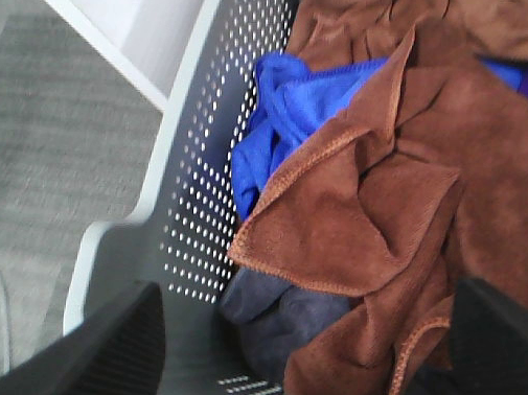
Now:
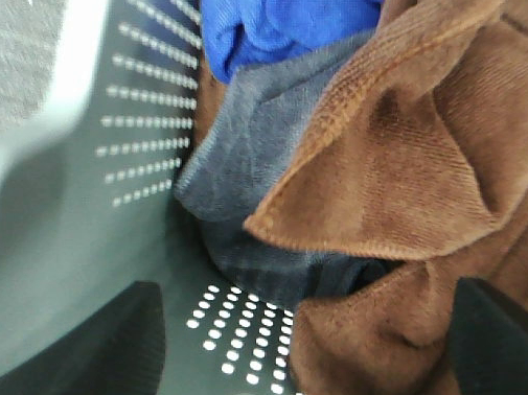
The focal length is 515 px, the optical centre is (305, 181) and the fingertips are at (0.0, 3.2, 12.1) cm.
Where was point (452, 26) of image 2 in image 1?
[333, 144]
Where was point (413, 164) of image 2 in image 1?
[342, 232]
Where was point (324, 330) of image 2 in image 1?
[304, 363]
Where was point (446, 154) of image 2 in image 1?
[362, 223]
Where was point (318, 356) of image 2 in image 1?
[301, 384]
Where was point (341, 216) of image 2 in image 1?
[293, 258]
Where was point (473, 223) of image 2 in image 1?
[384, 264]
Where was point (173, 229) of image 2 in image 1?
[219, 337]
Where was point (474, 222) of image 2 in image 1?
[385, 263]
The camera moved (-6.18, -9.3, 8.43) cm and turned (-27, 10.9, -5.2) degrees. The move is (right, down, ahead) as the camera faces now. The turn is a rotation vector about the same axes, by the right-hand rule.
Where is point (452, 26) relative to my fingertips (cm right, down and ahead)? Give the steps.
Match in image 1: (333, 144)
Lens distortion: small
Corrected for the turn = (333, 144) rotated by (27, -10.9, 5.2) degrees = (246, -133)
Shift in x = 246 - 452 = -206 px
Pixels from centre = 246 - 305 = -59 px
Depth = (focal length × move right - pixels from centre × move ahead) / shift = (515 × (-6.18) - (-59) × 8.43) / (-206) = (-3182.7 - (-497.37)) / (-206) = -2685.33 / (-206) = 13.0 cm
Right of the camera = (x - centre x) × depth / focal length = (452 - 305) × 13.0 / 515 = 3.7 cm
Down from the camera = (y - centre y) × depth / focal length = (26 - 181) × 13.0 / 515 = -3.9 cm
From the fingertips = (right, down, depth) - fingertips = (3.7, -3.9, 13.0) - (0.0, 3.2, 12.1) = (3.7, -7.1, 0.9) cm
Between the fingers? no
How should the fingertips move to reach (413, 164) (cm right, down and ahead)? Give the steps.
Match in image 1: (342, 232)
Lens distortion: small
Corrected for the turn = (342, 232) rotated by (27, -10.9, 5.2) degrees = (248, -22)
Shift in y = -22 - 164 = -186 px
Pixels from centre = -22 - 181 = -203 px
Depth = (focal length × move down - pixels from centre × move ahead) / shift = (515 × (-9.3) - (-203) × 8.43) / (-186) = (-4789.5 - (-1711.29)) / (-186) = -3078.21 / (-186) = 16.5 cm
Right of the camera = (x - centre x) × depth / focal length = (413 - 305) × 16.5 / 515 = 3.5 cm
Down from the camera = (y - centre y) × depth / focal length = (164 - 181) × 16.5 / 515 = -0.5 cm
From the fingertips = (right, down, depth) - fingertips = (3.5, -0.5, 16.5) - (0.0, 3.2, 12.1) = (3.5, -3.7, 4.4) cm
Between the fingers? no
